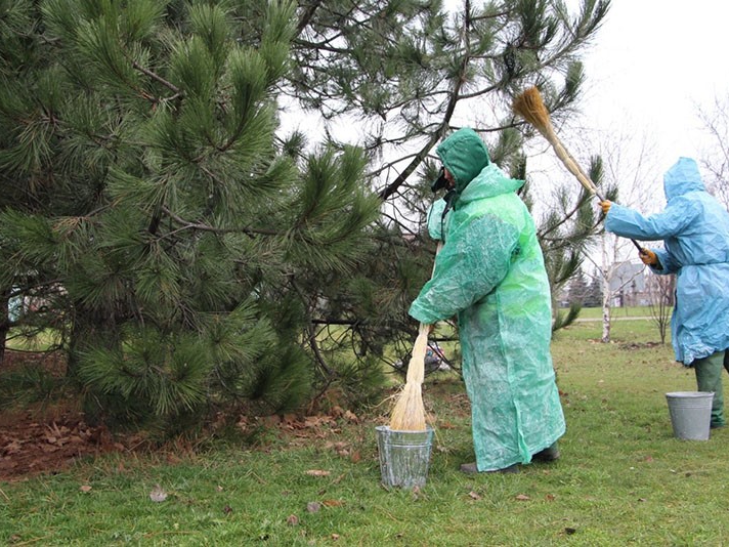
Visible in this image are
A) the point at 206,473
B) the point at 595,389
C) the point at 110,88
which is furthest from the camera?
the point at 595,389

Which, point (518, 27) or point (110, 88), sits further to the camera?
point (518, 27)

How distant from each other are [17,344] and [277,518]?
2322 millimetres

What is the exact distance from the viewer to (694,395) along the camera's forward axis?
4339mm

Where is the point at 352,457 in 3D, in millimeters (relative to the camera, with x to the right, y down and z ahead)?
(-67, 1050, 4001)

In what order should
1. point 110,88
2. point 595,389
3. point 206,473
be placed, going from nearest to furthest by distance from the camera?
1. point 110,88
2. point 206,473
3. point 595,389

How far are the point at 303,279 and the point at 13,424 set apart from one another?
8.27ft

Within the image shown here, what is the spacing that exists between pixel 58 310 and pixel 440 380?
4.82 meters

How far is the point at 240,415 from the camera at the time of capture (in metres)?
4.62

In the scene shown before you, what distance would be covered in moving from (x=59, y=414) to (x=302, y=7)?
3.49 meters

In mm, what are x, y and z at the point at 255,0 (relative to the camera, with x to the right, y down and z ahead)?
(-689, -1726, 4438)

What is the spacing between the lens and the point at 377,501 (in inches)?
125

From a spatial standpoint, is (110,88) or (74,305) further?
(74,305)

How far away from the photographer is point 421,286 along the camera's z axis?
16.1 feet

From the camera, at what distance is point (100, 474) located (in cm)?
372

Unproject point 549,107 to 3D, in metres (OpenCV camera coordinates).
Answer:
(1.45, -1.31, 5.49)

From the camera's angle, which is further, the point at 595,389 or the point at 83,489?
the point at 595,389

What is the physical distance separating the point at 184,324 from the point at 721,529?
2673mm

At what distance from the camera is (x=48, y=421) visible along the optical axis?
5298 mm

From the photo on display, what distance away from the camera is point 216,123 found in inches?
110

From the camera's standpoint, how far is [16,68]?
342 centimetres

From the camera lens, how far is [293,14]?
3327 millimetres

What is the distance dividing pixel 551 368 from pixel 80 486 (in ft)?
8.13
